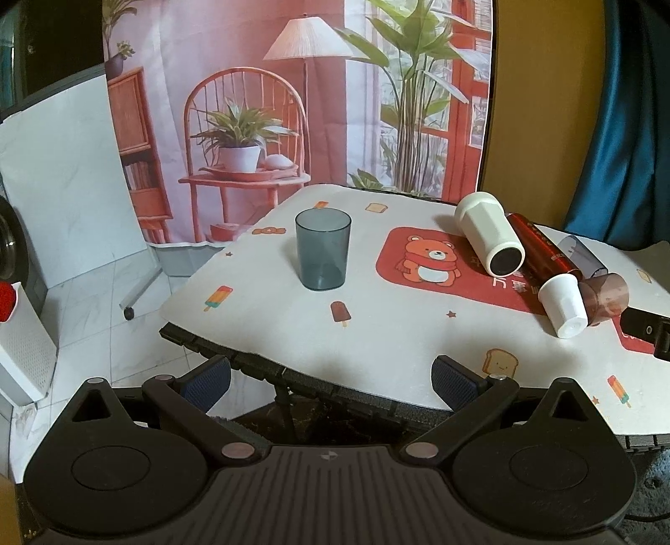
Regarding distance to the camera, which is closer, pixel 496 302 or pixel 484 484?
pixel 484 484

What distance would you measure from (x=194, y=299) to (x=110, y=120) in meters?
1.290

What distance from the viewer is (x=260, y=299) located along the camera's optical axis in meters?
0.397

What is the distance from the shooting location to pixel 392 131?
0.757 meters

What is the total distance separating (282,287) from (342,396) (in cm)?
18.1

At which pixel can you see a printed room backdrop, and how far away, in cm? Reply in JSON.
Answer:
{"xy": [272, 105], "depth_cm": 75.8}

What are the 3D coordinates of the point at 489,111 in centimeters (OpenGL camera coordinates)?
(42.2, 46.1, -66.3)

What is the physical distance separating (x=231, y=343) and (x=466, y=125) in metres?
0.776

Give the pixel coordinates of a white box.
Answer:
[21, 348]

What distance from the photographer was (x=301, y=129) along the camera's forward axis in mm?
797

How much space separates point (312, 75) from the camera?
69.1cm

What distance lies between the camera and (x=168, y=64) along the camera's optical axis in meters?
0.683

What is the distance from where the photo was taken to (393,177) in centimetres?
83.8

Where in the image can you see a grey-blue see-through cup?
(323, 248)

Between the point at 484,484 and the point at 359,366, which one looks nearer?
the point at 484,484

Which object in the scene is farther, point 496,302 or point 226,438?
point 496,302

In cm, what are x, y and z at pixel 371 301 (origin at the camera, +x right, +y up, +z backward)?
(5.1, -2.1, -39.4)

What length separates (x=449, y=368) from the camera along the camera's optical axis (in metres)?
0.120

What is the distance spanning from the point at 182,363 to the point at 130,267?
2.503 ft

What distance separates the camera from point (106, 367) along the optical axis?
0.867 meters
